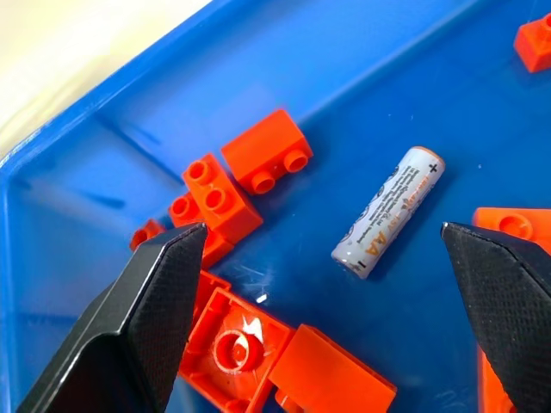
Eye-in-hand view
What is the maximum extent of the batteries, in cm? Answer in JSON.
=> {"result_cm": 5.6}
the batteries broader than 3.8 centimetres
Answer in JSON.
=> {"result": false}
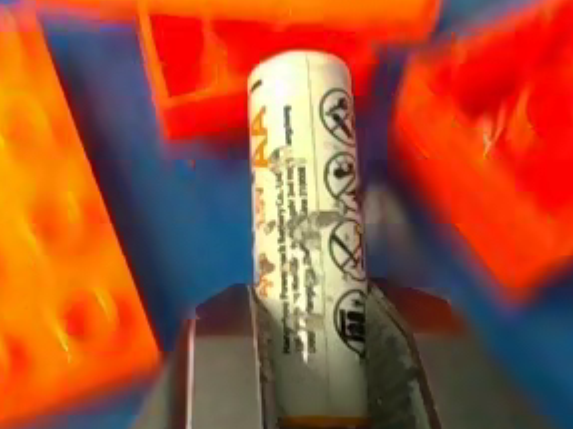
the held battery broader than 2.5 centimetres
Answer in JSON.
=> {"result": false}
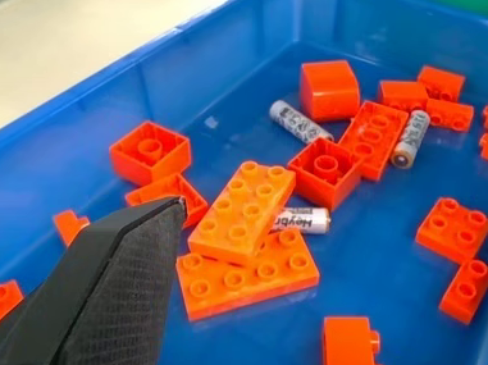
the orange bricks broader than 1 centimetre
Answer in JSON.
=> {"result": true}
